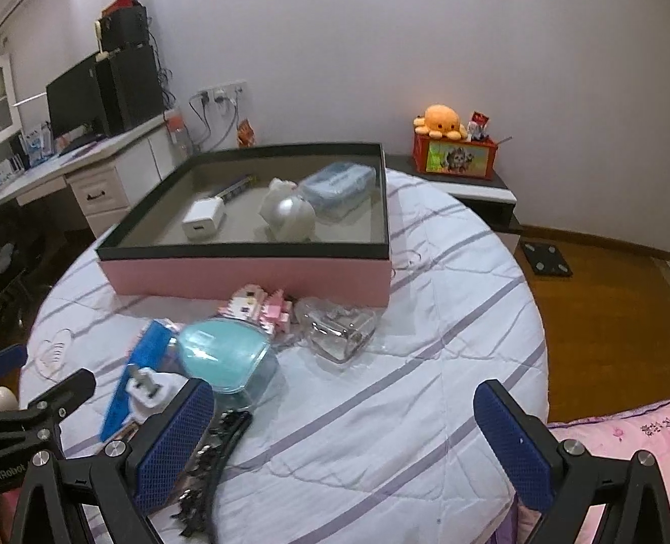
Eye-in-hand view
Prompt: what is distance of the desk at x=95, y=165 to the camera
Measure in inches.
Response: 34.1 inches

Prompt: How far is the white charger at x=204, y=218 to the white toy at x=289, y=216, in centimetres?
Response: 11.2 centimetres

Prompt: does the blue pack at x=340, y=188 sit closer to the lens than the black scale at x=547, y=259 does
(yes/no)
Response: yes

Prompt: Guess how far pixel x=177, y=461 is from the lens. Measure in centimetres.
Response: 7.2 centimetres

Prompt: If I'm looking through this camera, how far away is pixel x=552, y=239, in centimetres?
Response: 150.3 centimetres

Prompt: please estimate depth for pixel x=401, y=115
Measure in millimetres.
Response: 1231 millimetres

